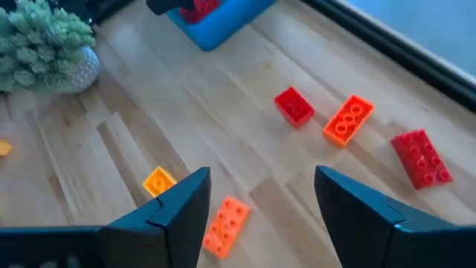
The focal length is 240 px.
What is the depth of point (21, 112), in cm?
44.2
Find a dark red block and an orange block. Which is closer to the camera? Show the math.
Dark red block: at (421, 158), depth ≈ 27.0 cm
Orange block: at (348, 118), depth ≈ 30.3 cm
Depths: 27.0 < 30.3
Closer to the camera: dark red block
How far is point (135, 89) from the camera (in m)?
0.410
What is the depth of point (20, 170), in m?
0.393
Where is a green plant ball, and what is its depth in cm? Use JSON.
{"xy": [44, 45], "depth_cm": 33.5}
